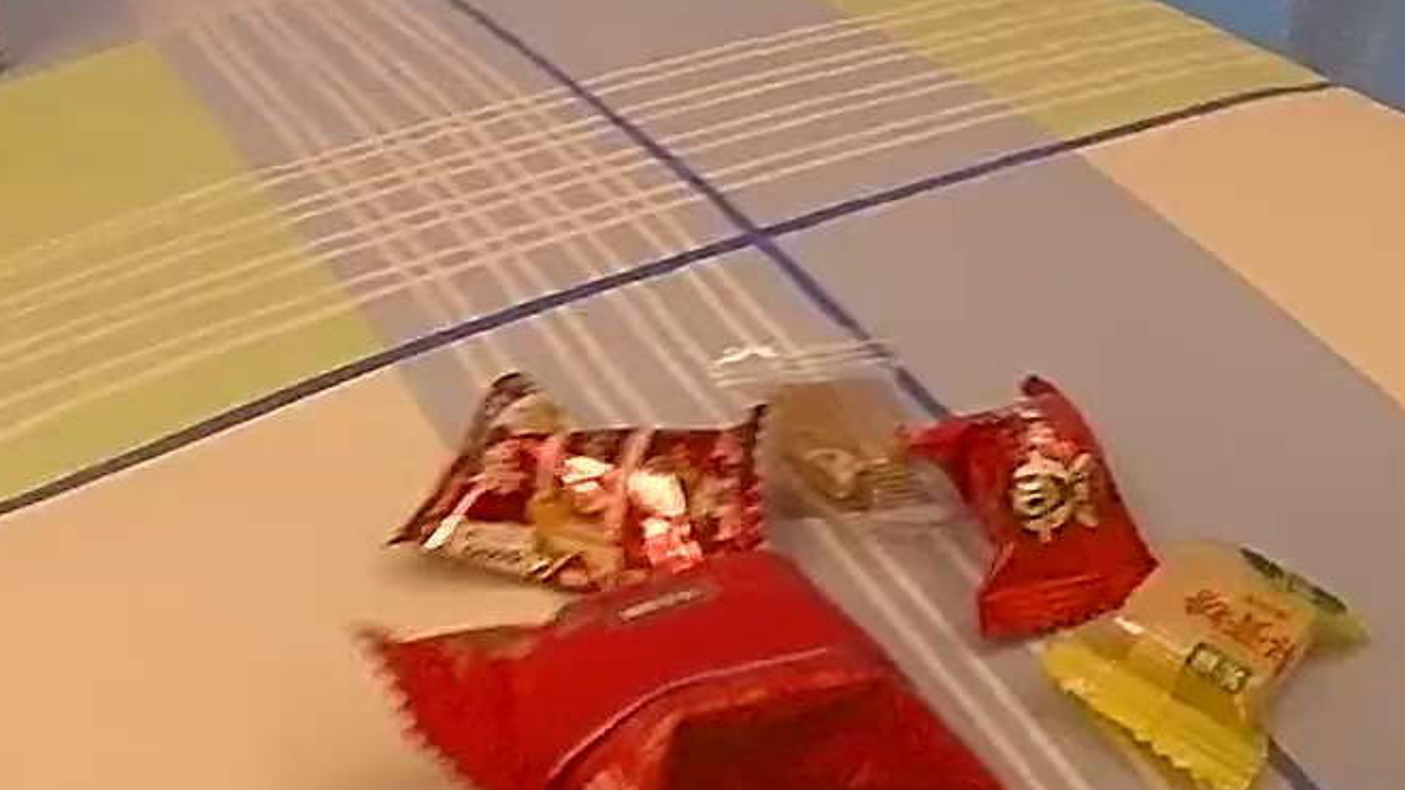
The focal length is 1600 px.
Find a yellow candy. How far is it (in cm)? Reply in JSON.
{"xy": [1203, 667], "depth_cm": 20.4}
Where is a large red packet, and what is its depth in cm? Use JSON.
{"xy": [703, 735], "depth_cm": 17.0}
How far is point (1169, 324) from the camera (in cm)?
27.8
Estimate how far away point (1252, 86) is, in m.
0.35
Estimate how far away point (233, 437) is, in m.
0.25
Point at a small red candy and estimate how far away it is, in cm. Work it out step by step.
Pixel: (1044, 522)
Edge pixels: (979, 411), (1081, 624)
Size in the image = √((1081 − 979)² + (624 − 411)²) = 236 px
True size ≈ 3.4 cm
Depth = focal length × true size / size in the image = 1600 × 3.4 / 236 = 23.1 cm
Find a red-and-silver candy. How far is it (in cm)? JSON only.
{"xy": [580, 501], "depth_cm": 22.0}
